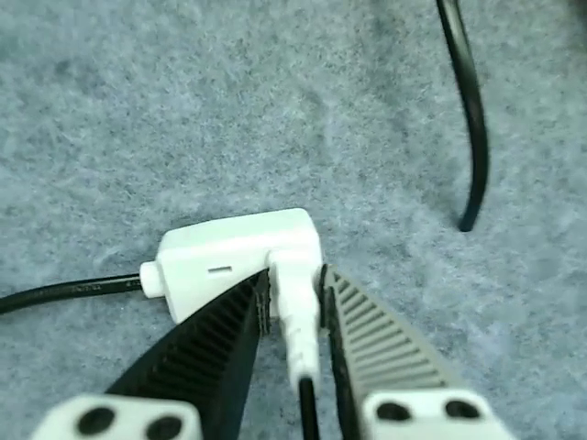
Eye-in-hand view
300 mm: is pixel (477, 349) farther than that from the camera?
No
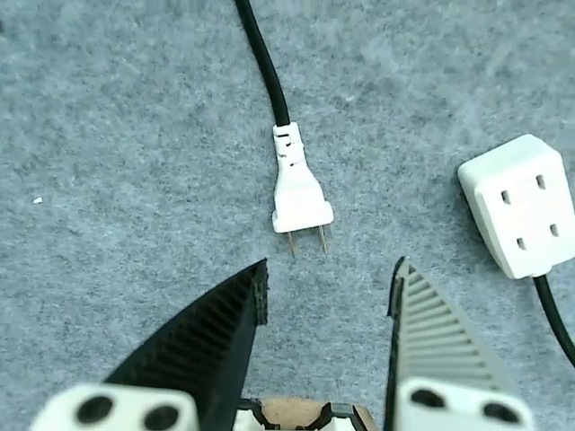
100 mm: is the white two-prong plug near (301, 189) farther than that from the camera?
Yes
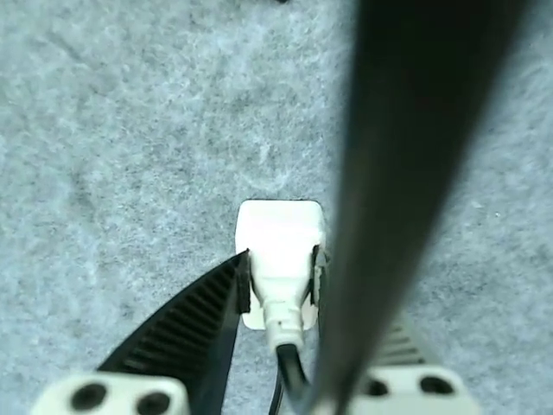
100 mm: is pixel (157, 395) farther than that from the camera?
No
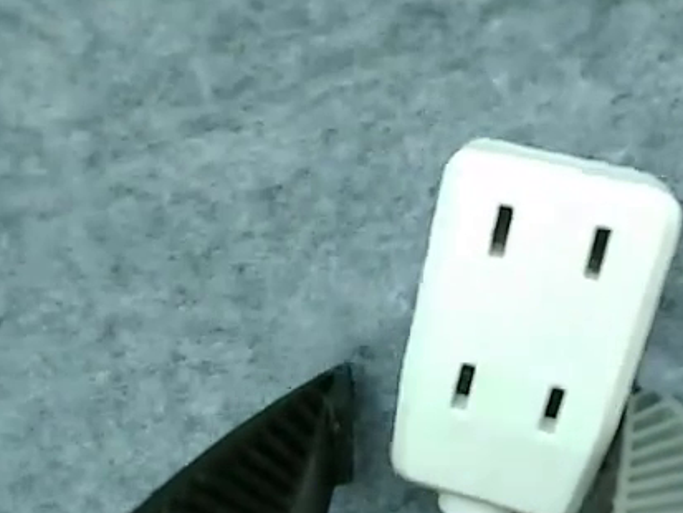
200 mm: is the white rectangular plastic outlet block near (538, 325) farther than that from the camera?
No
